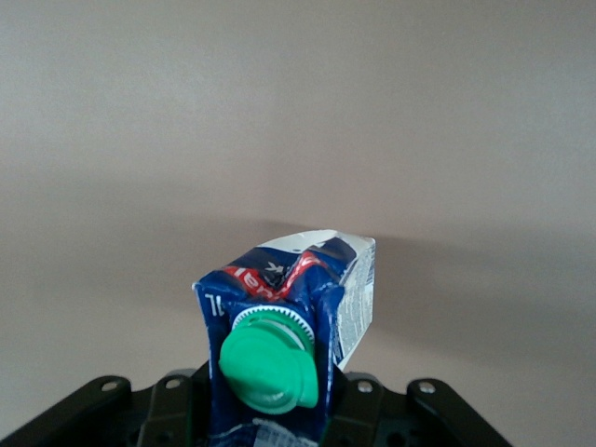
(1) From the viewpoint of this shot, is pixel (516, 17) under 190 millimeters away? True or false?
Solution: false
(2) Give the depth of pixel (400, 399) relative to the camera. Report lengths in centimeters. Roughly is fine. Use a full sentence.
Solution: The distance between the lens and pixel (400, 399) is 11 centimeters.
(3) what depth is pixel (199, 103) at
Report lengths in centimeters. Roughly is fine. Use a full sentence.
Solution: Pixel (199, 103) appears at a camera distance of 34 centimeters.
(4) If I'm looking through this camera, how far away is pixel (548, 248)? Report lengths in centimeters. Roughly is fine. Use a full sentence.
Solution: Measured from the camera, pixel (548, 248) is 30 centimeters away.
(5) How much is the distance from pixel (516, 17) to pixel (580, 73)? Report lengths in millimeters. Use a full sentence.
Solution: A string stretched from pixel (516, 17) to pixel (580, 73) would measure 66 millimeters.
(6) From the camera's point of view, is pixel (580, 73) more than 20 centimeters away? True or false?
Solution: true
